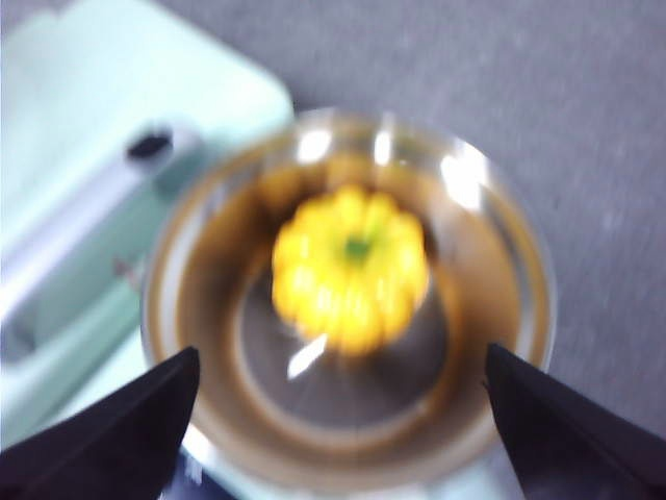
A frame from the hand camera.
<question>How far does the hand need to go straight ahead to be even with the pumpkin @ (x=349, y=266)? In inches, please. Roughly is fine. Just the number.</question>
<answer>4</answer>
